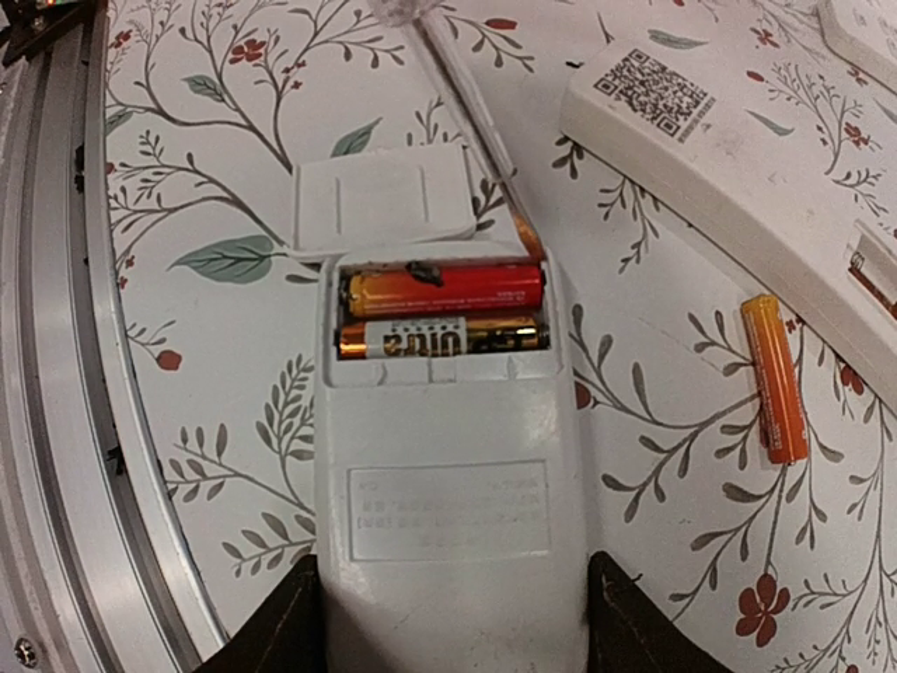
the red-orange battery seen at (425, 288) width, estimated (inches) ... 0.4
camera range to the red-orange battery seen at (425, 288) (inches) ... 4.0
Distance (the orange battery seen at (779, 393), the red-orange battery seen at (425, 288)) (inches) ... 3.5
